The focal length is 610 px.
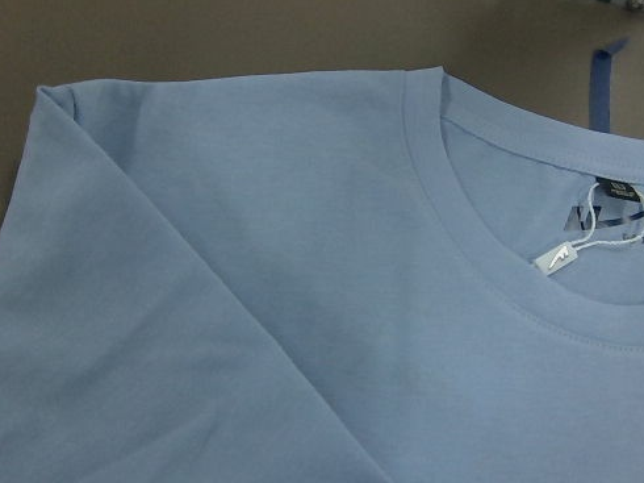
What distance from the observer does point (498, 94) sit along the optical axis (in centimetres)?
27.4

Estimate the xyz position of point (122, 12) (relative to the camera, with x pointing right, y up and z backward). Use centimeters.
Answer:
(-8.7, 10.1, -27.3)

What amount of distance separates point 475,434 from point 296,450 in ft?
0.21

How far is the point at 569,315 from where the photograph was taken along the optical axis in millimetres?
234

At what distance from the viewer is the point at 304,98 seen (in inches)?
10.37

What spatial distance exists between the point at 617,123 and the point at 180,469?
0.23 meters

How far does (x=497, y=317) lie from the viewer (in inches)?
9.11

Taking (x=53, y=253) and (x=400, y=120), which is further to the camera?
(x=400, y=120)

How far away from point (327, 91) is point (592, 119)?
12.2 centimetres

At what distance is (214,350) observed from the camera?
8.55 inches

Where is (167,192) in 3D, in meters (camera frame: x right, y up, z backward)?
(-0.060, 0.019, -0.241)

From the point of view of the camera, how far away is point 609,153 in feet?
0.87

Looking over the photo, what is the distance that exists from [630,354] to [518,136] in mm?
102

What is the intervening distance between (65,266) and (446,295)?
5.53 inches

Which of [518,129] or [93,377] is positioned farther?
[518,129]

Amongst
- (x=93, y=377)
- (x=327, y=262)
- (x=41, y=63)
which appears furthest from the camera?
(x=41, y=63)

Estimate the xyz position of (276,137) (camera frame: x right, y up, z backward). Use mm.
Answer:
(-19, 43, -254)

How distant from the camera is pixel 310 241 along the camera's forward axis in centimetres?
23.7

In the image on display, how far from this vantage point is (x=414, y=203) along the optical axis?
0.25m

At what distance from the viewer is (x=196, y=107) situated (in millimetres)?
257

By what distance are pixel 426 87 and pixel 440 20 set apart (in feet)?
0.14

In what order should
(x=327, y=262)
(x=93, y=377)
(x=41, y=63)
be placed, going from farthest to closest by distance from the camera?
(x=41, y=63) → (x=327, y=262) → (x=93, y=377)
